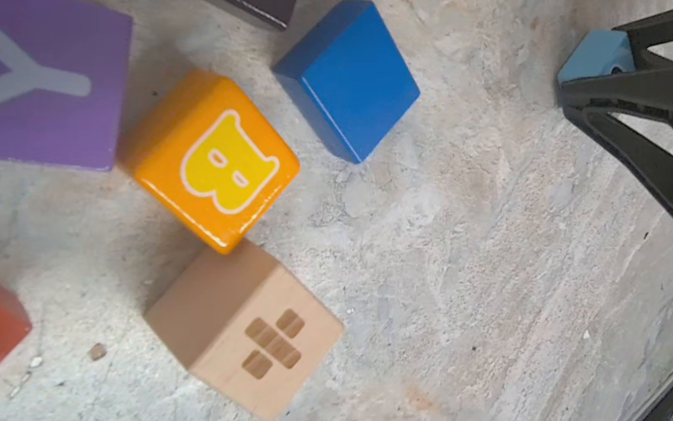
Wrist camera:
Next: the point at (471, 154) or the point at (61, 119), which is closer to the camera?
the point at (61, 119)
Say the depth of the point at (485, 88). In centimetres, please.
19.9 cm
I'd like the distance from the camera to the point at (169, 249). In centimetres, please.
15.3 cm
Camera distance of the point at (98, 109) in centimetres?
12.2 cm
please estimate depth for the point at (384, 377)
In centimetres, please.
21.0 cm
